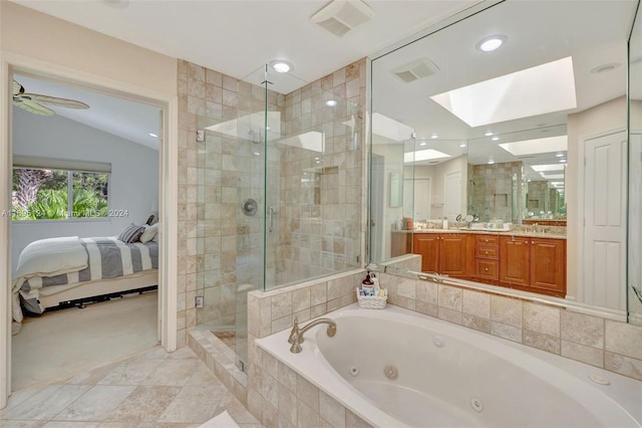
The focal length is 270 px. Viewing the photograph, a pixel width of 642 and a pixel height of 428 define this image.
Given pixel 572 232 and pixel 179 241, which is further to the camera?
pixel 179 241

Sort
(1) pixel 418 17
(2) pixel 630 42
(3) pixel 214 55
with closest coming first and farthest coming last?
1. (2) pixel 630 42
2. (1) pixel 418 17
3. (3) pixel 214 55

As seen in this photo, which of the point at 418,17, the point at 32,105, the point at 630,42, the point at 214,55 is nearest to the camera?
the point at 630,42

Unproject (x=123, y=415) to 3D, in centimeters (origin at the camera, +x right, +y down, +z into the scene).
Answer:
(-117, 119, 163)

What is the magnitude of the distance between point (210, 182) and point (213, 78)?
984 millimetres

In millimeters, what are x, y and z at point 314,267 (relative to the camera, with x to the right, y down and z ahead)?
(-57, 466, 2389)

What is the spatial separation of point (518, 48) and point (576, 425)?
6.39 feet

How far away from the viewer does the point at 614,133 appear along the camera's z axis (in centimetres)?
133

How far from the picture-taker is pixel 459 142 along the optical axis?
1.90 m

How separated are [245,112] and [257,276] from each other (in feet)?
4.67

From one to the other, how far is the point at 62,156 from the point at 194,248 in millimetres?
4963

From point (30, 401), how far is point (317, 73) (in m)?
3.22

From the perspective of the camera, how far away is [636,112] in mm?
1240

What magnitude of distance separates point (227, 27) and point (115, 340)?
286 cm

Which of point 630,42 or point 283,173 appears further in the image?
point 283,173

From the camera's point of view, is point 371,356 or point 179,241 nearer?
point 371,356

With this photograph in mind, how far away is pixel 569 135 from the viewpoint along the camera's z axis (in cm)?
147

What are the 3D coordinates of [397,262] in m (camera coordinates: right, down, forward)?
(0.62, 0.39, 2.22)

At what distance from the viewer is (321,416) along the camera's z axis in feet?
3.86

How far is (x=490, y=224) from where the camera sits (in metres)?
1.76

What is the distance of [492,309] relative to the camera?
163 cm

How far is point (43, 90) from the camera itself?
373cm

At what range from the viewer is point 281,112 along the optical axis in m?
2.66
